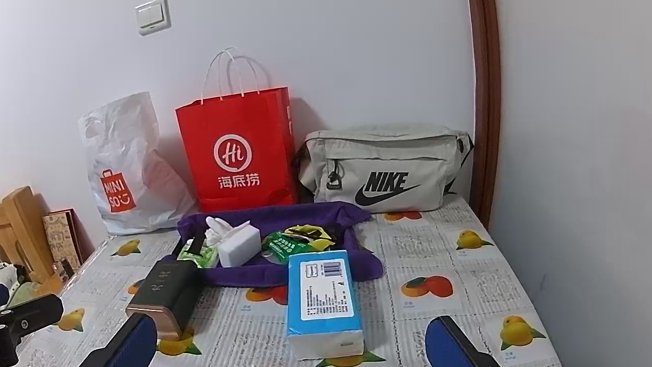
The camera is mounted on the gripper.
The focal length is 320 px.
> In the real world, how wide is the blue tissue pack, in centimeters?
around 8.7 centimetres
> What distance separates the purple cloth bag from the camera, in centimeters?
around 50.4 centimetres
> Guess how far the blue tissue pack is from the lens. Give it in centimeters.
around 37.8 centimetres
